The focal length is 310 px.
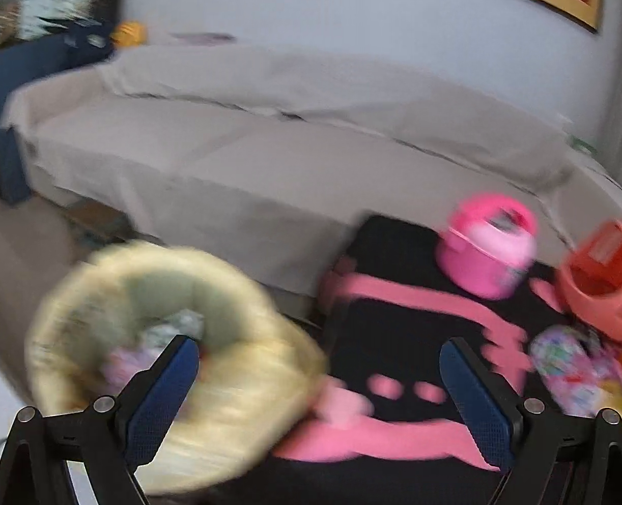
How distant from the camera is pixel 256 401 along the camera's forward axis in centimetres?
20.9

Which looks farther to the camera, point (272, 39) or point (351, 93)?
point (272, 39)

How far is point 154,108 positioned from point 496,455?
141.6cm

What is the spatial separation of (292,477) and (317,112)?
114.5 centimetres

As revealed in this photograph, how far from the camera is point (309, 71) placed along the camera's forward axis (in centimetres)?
103.6

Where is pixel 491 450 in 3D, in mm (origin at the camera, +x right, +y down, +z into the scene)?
(49, 55, 62)

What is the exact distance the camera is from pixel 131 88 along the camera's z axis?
130.5cm

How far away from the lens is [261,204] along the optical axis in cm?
66.1

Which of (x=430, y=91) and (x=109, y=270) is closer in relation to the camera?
(x=109, y=270)

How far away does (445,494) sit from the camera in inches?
6.65

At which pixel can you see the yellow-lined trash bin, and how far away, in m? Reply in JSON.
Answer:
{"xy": [241, 388], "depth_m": 0.207}

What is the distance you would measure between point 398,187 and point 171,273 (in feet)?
1.977

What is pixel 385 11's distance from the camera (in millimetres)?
990

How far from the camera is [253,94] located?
1.140 meters

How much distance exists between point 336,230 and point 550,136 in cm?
90.8

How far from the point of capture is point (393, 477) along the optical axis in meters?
0.183

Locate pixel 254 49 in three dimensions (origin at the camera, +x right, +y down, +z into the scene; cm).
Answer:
(-23.2, -82.0, 105.6)
